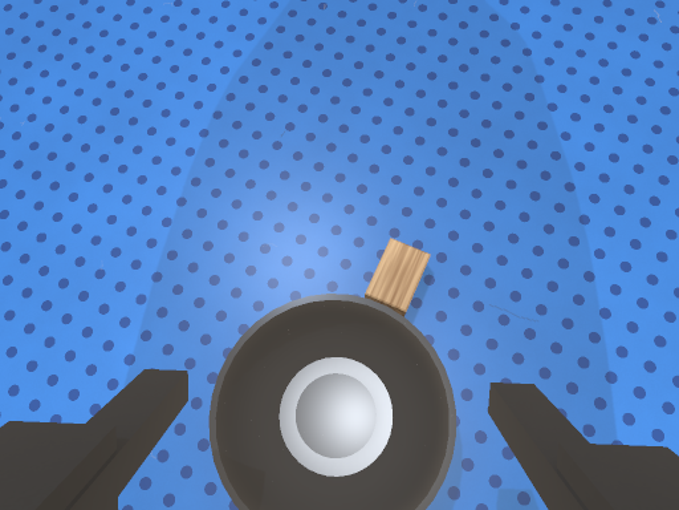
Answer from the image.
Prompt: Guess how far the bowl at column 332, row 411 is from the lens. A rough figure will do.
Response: Around 10 in.

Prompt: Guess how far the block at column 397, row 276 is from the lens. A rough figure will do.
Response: Around 10 in.

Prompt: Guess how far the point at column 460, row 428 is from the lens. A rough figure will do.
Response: Around 10 in.

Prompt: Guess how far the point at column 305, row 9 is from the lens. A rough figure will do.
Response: Around 13 in.

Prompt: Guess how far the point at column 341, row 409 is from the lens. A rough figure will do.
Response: Around 10 in.

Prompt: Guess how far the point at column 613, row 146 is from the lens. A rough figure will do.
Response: Around 12 in.

